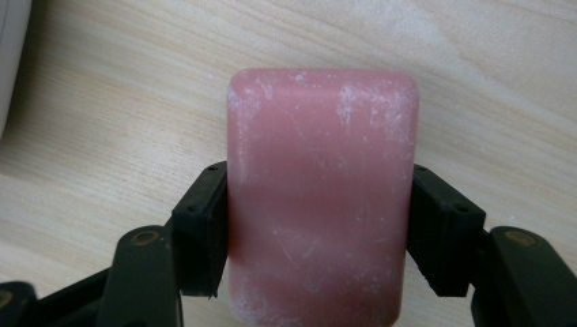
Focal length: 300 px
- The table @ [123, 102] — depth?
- around 12.5 centimeters
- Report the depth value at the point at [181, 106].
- around 12.3 centimeters
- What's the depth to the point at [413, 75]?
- around 11.5 centimeters
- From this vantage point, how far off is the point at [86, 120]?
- around 12.8 centimeters
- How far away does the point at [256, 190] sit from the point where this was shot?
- around 7.7 centimeters
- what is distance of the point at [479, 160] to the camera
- around 11.8 centimeters
